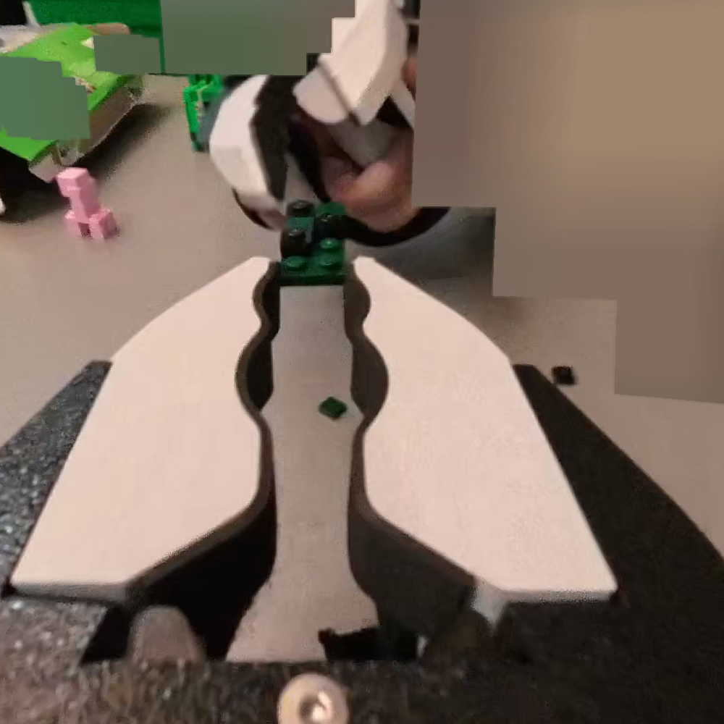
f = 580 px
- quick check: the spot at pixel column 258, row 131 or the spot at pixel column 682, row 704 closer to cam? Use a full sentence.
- Checking the spot at pixel column 258, row 131 against the spot at pixel column 682, row 704, the one with less depth is the spot at pixel column 682, row 704.
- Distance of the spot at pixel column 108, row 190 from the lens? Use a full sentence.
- Relative to the camera, the spot at pixel column 108, row 190 sits at a depth of 15.3 inches.
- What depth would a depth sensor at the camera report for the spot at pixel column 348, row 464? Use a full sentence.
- Measured from the camera, the spot at pixel column 348, row 464 is 8.8 inches away.
